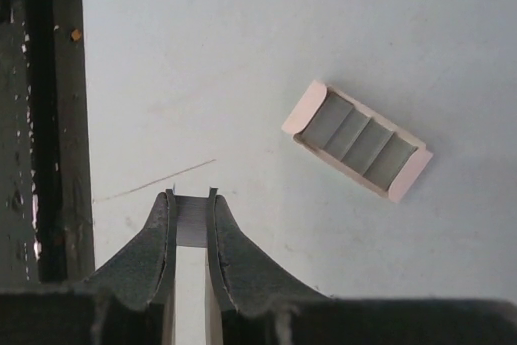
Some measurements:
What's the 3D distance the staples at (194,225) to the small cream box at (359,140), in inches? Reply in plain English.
The straight-line distance between the staples at (194,225) and the small cream box at (359,140) is 5.2 inches.
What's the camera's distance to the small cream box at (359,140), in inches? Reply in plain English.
From where the picture was taken, the small cream box at (359,140) is about 8.4 inches away.
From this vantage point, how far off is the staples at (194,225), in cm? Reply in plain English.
Looking through the camera, the staples at (194,225) is about 11.2 centimetres away.
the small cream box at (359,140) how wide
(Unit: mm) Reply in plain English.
From the image, the width of the small cream box at (359,140) is estimated at 33 millimetres.
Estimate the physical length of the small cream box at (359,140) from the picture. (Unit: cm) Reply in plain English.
A ruler laid along the small cream box at (359,140) would read about 6.5 centimetres.
